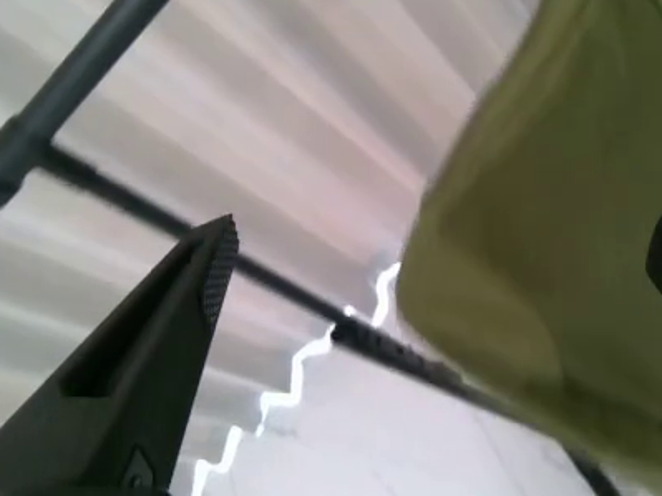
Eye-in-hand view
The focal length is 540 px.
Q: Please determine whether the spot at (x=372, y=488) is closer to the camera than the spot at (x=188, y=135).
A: no
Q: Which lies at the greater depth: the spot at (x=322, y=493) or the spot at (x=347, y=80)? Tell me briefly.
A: My answer is the spot at (x=322, y=493).
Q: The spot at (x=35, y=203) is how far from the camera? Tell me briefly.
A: The camera is 3.8 feet from the spot at (x=35, y=203).
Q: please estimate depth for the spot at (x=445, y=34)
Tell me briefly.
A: 4.0 feet or so.
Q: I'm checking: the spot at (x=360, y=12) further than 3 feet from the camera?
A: yes
